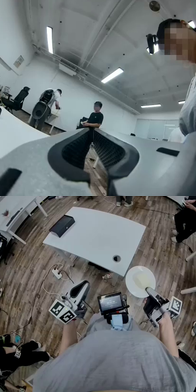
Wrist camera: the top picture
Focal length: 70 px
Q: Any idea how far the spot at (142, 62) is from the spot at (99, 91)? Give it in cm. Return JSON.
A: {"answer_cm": 251.3}
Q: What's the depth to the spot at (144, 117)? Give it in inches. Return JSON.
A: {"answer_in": 187.9}
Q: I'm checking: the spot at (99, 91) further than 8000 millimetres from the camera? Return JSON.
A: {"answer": false}
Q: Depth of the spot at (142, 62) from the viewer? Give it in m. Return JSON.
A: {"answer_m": 2.265}
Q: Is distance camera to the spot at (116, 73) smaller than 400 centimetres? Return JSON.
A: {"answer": true}
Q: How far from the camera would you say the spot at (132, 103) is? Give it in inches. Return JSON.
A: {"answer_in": 202.4}
